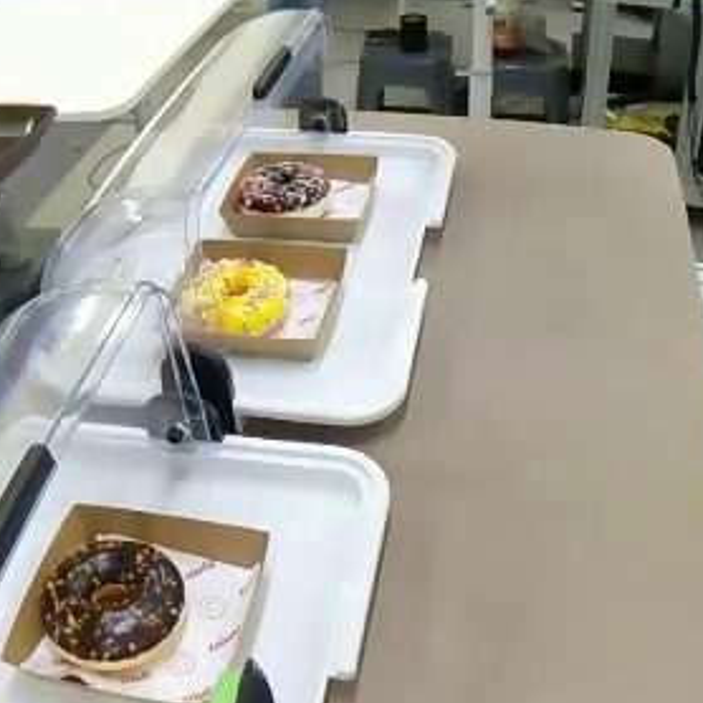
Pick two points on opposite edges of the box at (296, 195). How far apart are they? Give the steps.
Real span ≈ 14.9 cm
Edges: (227, 191), (373, 200)
Span in pixels = √((373 − 227)² + (200 − 191)²) = 146 px
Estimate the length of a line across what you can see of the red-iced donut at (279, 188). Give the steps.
Real span ≈ 8.8 cm
Edges: (242, 190), (330, 182)
Span in pixels = √((330 − 242)² + (190 − 182)²) = 88 px
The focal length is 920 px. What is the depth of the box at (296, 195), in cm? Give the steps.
Distance = focal length × real span ÷ span in pixels = 920 × 14.9 ÷ 146 = 93.9 cm
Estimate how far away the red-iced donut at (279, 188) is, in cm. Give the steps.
Distance = focal length × real span ÷ span in pixels = 920 × 8.8 ÷ 88 = 92.0 cm
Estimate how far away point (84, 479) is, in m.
0.631
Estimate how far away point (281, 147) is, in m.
0.994
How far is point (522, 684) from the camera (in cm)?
53.9
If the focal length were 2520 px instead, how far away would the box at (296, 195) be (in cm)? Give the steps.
Distance = focal length × real span ÷ span in pixels = 2520 × 14.9 ÷ 146 = 257.2 cm
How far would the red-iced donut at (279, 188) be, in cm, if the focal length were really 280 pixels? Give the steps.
Distance = focal length × real span ÷ span in pixels = 280 × 8.8 ÷ 88 = 28.0 cm
